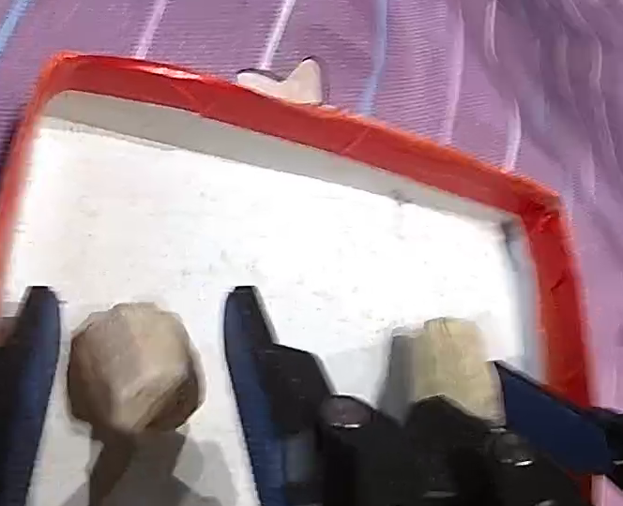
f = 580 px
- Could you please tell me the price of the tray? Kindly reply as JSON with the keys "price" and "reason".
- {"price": null, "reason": "The photo doesn't show what the tray cost, so I can't tell."}
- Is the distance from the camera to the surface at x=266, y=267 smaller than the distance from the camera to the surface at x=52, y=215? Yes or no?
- No
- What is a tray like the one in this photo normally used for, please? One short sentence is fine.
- It is normally used for holding or carrying things.
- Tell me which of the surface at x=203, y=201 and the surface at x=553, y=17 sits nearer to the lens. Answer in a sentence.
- Comparing how far the surface at x=203, y=201 and the surface at x=553, y=17 are from the camera, the nearer is the surface at x=203, y=201.
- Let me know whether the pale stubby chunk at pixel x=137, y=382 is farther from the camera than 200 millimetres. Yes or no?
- No
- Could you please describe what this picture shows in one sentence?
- Black and dark blue gripper fingers are over a white-bottomed tray with a red rim, which holds two tan, chunky objects and rests on a purple striped cloth.
